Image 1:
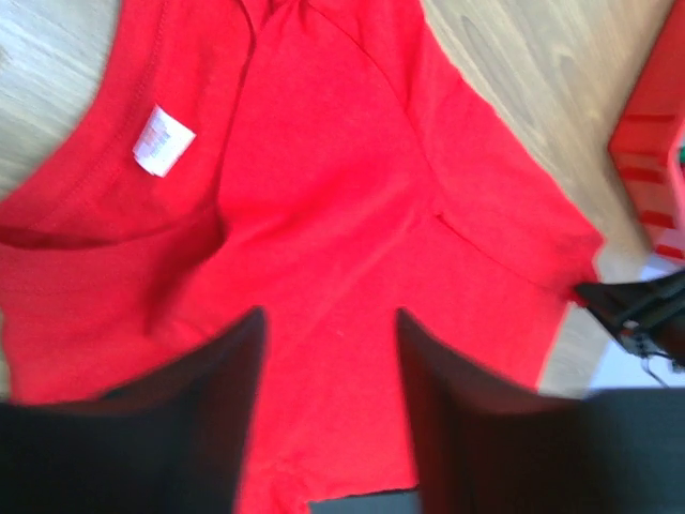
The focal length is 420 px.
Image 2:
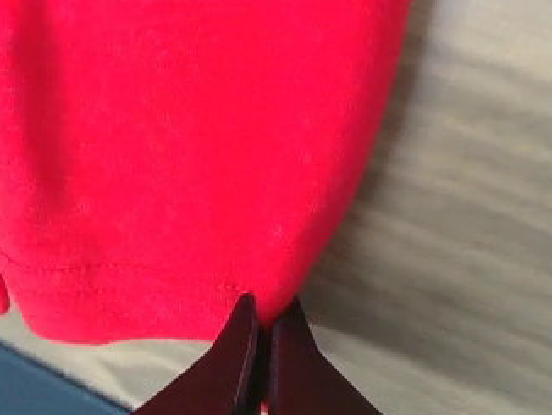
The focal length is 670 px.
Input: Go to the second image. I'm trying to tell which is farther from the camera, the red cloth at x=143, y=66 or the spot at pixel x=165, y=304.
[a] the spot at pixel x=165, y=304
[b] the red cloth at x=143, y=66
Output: [a]
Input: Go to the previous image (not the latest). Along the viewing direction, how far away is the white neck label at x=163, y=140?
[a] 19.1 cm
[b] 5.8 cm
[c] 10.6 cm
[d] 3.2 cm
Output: [a]
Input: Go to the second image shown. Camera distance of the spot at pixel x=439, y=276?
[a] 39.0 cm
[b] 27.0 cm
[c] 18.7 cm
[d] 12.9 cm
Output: [d]
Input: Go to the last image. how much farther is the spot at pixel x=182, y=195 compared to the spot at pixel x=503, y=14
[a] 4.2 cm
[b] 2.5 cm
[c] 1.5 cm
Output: [a]
